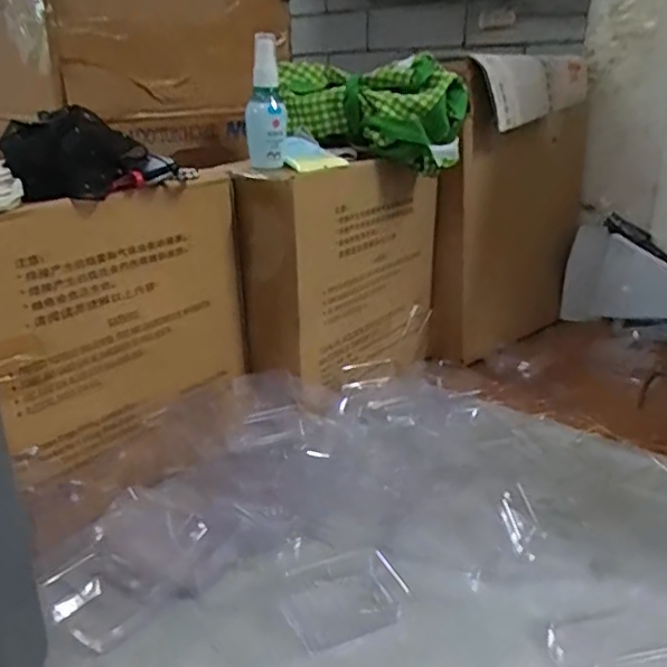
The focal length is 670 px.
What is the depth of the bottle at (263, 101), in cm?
65.4
